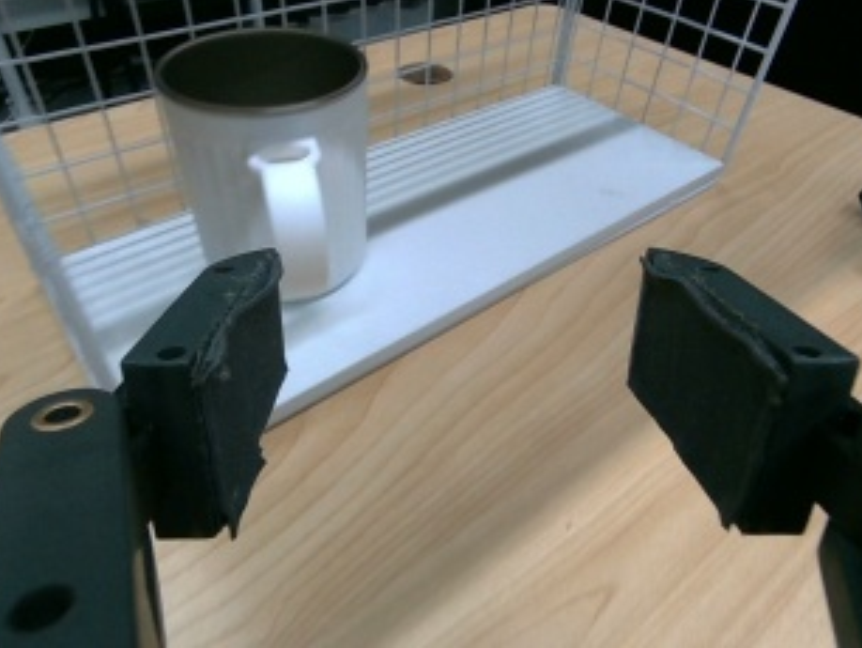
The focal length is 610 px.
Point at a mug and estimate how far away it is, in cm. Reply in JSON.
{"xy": [260, 88], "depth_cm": 29.0}
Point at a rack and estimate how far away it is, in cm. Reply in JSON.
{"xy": [567, 83], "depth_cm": 49.6}
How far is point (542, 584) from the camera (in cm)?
21.8
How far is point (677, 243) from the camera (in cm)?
37.1
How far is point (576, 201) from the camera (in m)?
0.370
